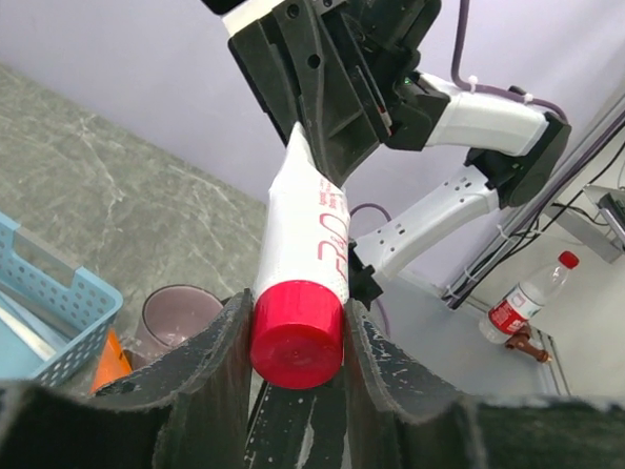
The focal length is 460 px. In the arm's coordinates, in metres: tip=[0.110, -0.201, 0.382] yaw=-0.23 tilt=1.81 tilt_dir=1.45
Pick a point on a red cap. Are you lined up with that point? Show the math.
Red cap: pixel (296, 351)
Where the gripper would land if lowered vertically: (303, 308)
Error right in the picture ~ -0.003 m
Error up in the picture ~ -0.025 m
Picture right, in the arm's axes = (cos(yaw), sin(yaw)) = (cos(-0.23), sin(-0.23)) = (0.974, -0.228)
Picture up, in the arm's axes = (-sin(yaw), cos(yaw)) = (0.228, 0.974)
Move = error right * picture right + error up * picture up = -0.003 * (0.974, -0.228) + (-0.025) * (0.228, 0.974) = (-0.009, -0.024) m
New position = tip + move = (0.110, -0.201) + (-0.009, -0.024) = (0.101, -0.225) m
Distance to move = sqrt((-0.009)**2 + (-0.024)**2) = 0.026 m
Lined up (within 0.02 m)? 0.026 >= 0.02, so no
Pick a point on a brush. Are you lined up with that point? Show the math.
Brush: pixel (39, 346)
Where the gripper would land if lowered vertically: (303, 308)
Error right in the picture ~ -0.158 m
Error up in the picture ~ 0.215 m (as if seen from straight overhead; perspective puts the point's pixel below the landing spot)
Picture right, in the arm's axes = (cos(yaw), sin(yaw)) = (cos(-0.23), sin(-0.23)) = (0.974, -0.228)
Picture up, in the arm's axes = (-sin(yaw), cos(yaw)) = (0.228, 0.974)
Move = error right * picture right + error up * picture up = -0.158 * (0.974, -0.228) + 0.215 * (0.228, 0.974) = (-0.105, 0.245) m
New position = tip + move = (0.110, -0.201) + (-0.105, 0.245) = (0.005, 0.044) m
Distance to move = sqrt((-0.105)**2 + 0.245**2) = 0.267 m
Lined up (within 0.02 m)? 0.267 >= 0.02, so no
